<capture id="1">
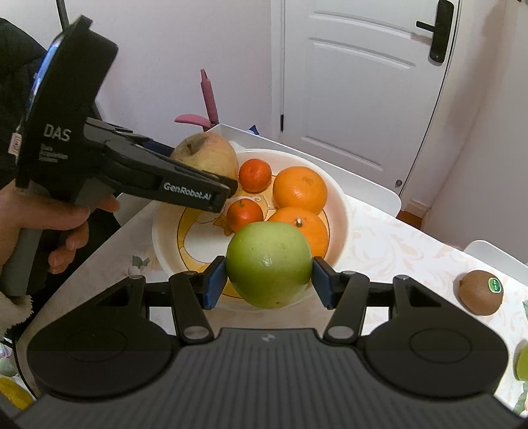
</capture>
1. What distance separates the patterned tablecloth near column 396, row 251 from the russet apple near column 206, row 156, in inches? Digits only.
8.6
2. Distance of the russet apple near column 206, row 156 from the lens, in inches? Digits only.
8.3
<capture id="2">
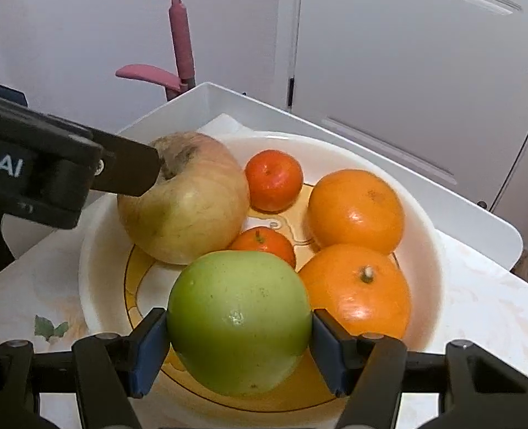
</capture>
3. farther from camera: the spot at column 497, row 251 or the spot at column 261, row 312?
spot at column 497, row 251
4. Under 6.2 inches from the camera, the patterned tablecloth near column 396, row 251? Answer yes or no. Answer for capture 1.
No
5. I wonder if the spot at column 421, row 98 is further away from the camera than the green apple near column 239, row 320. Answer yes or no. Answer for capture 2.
Yes
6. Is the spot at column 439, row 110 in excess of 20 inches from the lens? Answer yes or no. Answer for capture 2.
Yes
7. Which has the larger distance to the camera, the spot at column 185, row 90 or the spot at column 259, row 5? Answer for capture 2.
spot at column 259, row 5
